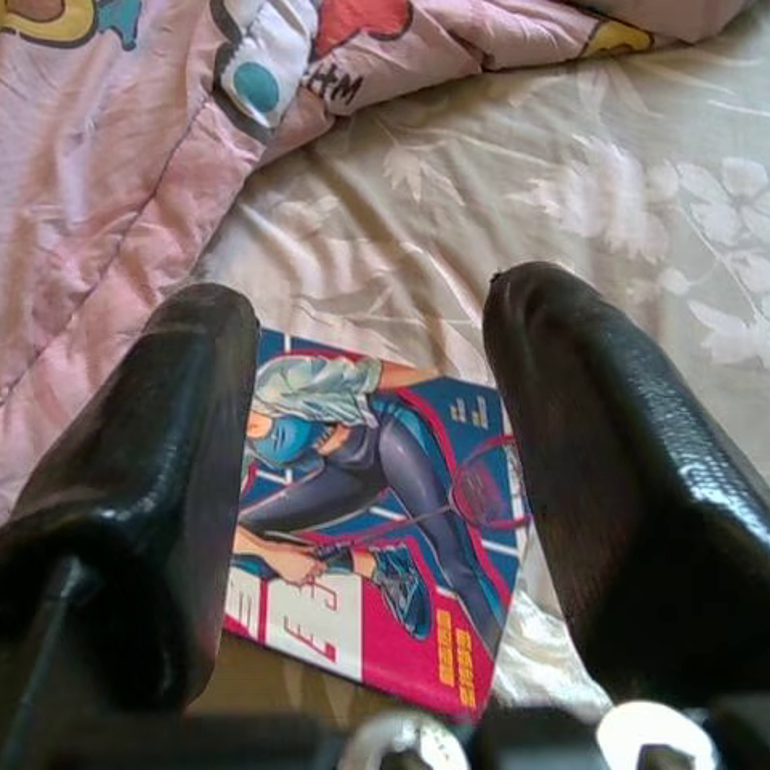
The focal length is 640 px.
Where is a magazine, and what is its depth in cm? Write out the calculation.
Position in the image: (369, 512)
Edge pixels: (340, 673), (409, 368)
Apparent size = √((409 - 340)² + (673 - 368)²) = 313 px
Actual size ≈ 14.6 cm
Distance from the camera = focal length · actual size / apparent size = 640 · 14.6 / 313 = 29.9 cm
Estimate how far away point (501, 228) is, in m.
0.387
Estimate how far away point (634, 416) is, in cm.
6.2
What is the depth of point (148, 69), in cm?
36.9
